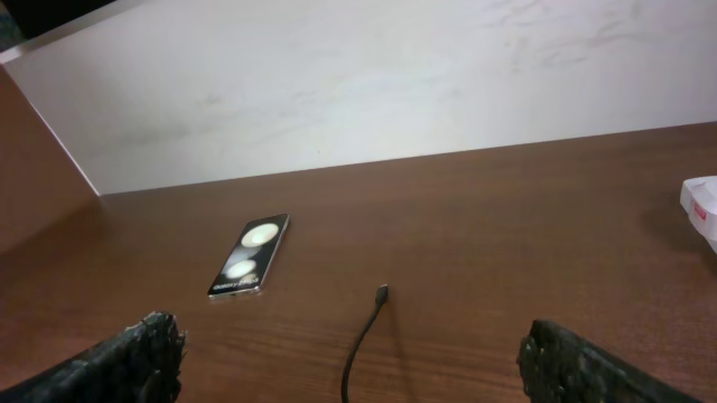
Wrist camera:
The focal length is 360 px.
the point at (91,264) distance from the pale wall at (370,77) (inches): 22.8
the pale wall at (370,77) range from camera (inches): 24.0
the point at (596,301) depth from viewpoint (inches): 11.4
lens-to-point at (530,183) distance (inches): 18.7
the point at (91,264) or the point at (109,190) in front: point at (91,264)
Euclidean distance the point at (109,190) to the point at (297,206) (inches): 27.8
